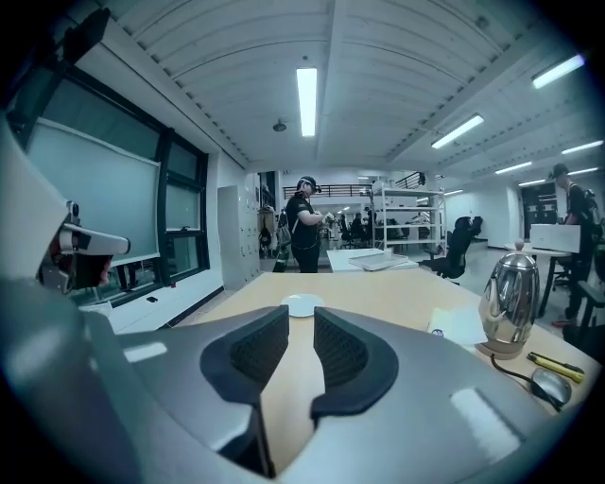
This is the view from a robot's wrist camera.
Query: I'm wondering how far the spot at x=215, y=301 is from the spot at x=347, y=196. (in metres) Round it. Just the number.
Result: 6.0
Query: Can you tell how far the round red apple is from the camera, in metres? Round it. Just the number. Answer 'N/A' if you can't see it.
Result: N/A
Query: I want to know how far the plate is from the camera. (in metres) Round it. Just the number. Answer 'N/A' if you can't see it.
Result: 0.5
